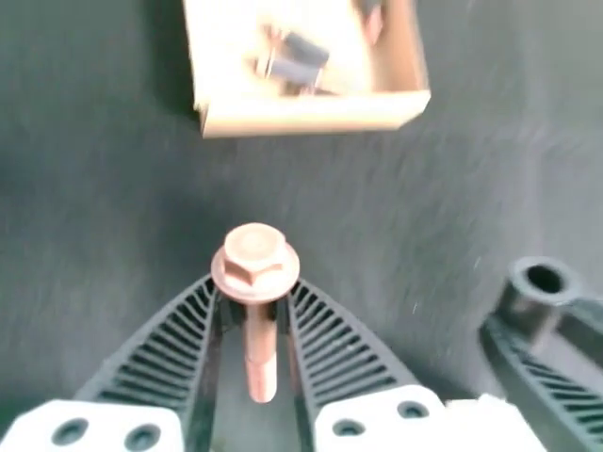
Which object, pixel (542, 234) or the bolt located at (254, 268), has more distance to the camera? pixel (542, 234)
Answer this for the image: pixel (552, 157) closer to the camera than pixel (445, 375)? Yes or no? No.
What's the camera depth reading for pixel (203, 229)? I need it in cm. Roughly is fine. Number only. 28
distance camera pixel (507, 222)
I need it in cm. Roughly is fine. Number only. 33
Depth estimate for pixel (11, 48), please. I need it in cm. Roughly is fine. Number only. 28
